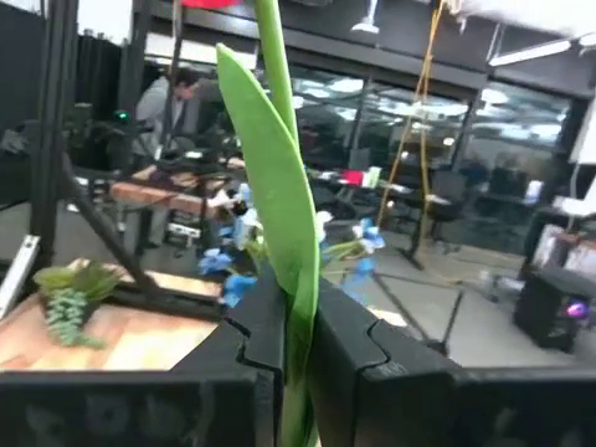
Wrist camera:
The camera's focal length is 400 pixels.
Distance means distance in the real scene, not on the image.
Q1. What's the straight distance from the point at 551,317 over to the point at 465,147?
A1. Roughly 2.32 m.

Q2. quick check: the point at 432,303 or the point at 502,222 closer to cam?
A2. Closer: the point at 432,303

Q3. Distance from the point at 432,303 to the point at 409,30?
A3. Somewhere around 2.87 m.

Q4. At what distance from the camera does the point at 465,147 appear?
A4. I'd estimate 4.77 m.

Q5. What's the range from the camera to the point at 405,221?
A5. Its depth is about 4.91 m.

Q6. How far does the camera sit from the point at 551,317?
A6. About 3.05 m from the camera.

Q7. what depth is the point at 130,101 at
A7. Somewhere near 2.16 m.

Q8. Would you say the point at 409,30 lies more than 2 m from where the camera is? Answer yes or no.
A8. Yes.

